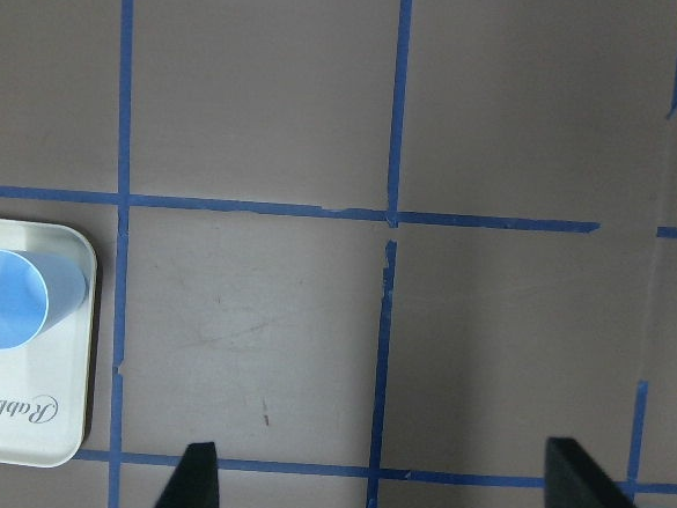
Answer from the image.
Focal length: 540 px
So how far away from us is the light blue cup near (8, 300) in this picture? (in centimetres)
About 45.7 centimetres

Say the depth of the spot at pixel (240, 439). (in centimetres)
About 49.5 centimetres

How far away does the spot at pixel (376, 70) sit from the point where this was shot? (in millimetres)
About 465 millimetres

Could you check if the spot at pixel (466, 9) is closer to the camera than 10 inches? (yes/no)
No

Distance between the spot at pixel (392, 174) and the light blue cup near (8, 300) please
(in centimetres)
About 34.9 centimetres

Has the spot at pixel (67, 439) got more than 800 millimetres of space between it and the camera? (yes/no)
No

